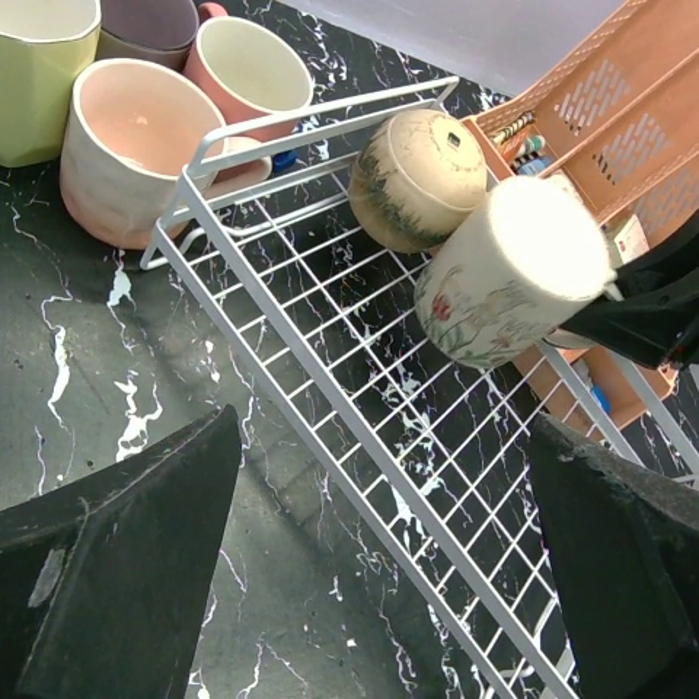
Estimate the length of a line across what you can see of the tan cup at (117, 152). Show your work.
True span ~ 11.0 cm
Edges: (75, 219), (170, 72)
Span in the image = sqrt((170 - 75)**2 + (219 - 72)**2) = 175 px
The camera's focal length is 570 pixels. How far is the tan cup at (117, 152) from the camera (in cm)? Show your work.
Distance = focal length * true span / span in the image = 570 * 11.0 / 175 = 35.8 cm
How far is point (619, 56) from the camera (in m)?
0.661
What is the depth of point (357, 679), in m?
0.361
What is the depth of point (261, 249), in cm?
45.1
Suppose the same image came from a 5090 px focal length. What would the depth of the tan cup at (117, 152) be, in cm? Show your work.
Distance = focal length * true span / span in the image = 5090 * 11.0 / 175 = 319.9 cm
